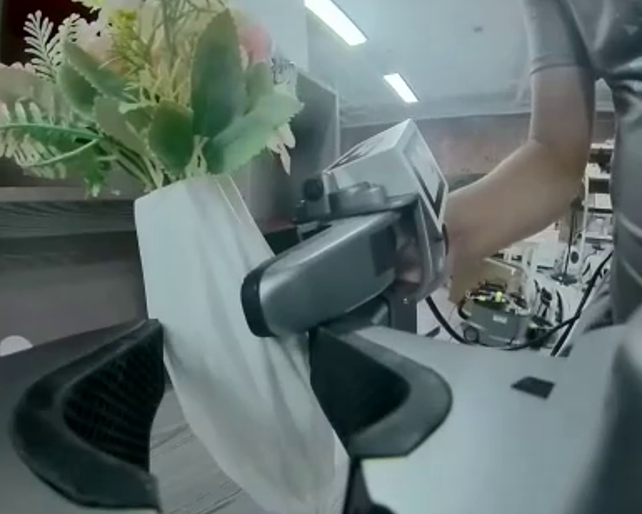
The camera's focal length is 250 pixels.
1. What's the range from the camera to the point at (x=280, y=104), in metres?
Its depth is about 0.079 m.
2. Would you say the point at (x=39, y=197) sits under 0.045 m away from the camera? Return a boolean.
false
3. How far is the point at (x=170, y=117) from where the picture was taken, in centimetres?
Around 6.7 cm.
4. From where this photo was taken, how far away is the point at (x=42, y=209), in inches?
I'd estimate 6.5 in.
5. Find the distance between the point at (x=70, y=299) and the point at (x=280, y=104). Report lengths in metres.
Around 0.364 m, point to point.
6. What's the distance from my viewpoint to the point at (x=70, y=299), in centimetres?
Its depth is about 23.1 cm.
